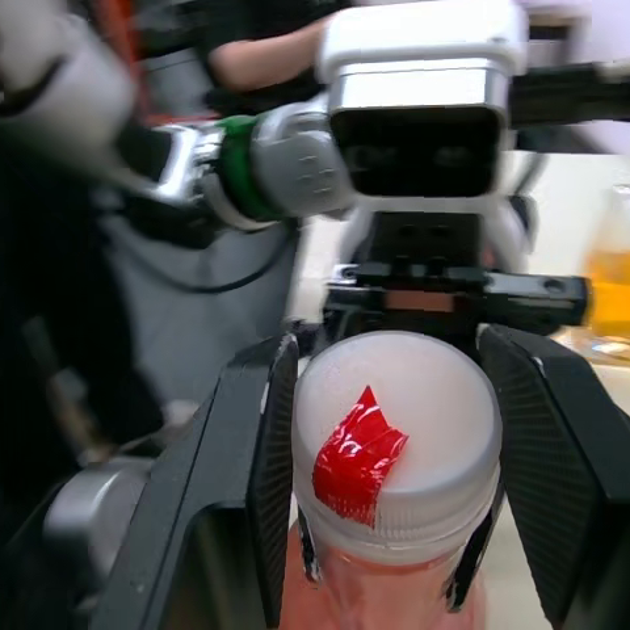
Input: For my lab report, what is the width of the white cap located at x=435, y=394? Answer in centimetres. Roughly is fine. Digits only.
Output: 3
